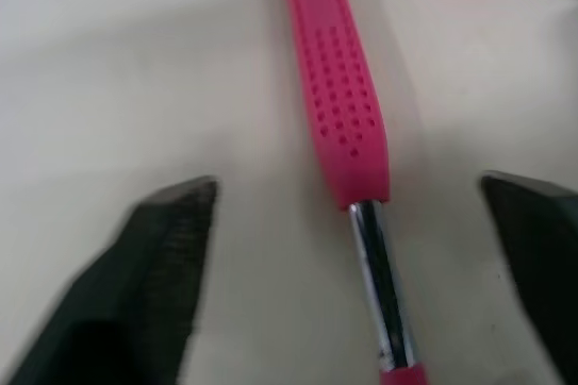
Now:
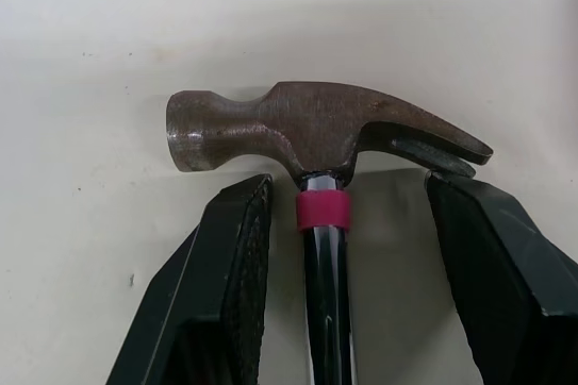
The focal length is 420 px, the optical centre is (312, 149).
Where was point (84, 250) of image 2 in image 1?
[87, 97]
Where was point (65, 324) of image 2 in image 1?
[88, 139]
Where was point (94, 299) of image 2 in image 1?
[102, 122]
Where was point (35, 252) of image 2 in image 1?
[53, 106]
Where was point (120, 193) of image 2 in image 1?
[102, 60]
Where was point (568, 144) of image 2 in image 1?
out of view
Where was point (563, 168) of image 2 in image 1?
out of view
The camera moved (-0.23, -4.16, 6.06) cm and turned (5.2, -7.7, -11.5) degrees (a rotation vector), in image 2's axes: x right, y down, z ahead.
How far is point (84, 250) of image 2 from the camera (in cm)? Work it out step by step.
Same point in image 1: (87, 97)
Lens distortion: small
With the camera's turn undone = (87, 97) rotated by (-5.2, 7.7, 11.5) degrees = (167, 102)
Shift in y = 102 - 250 = -148 px
Pixels from centre = 102 - 149 = -47 px
Depth = (focal length * move down - pixels from centre * move ahead) / shift = (420 * (-4.16) - (-47) * 6.06) / (-148) = (-1747.2 - (-284.82)) / (-148) = -1462.38 / (-148) = 9.9 cm
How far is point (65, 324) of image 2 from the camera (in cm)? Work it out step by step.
Same point in image 1: (88, 139)
Lens distortion: small
With the camera's turn undone = (88, 139) rotated by (-5.2, 7.7, 11.5) degrees = (158, 140)
Shift in y = 140 - 324 = -184 px
Pixels from centre = 140 - 149 = -9 px
Depth = (focal length * move down - pixels from centre * move ahead) / shift = (420 * (-4.16) - (-9) * 6.06) / (-184) = (-1747.2 - (-54.54)) / (-184) = -1692.66 / (-184) = 9.2 cm
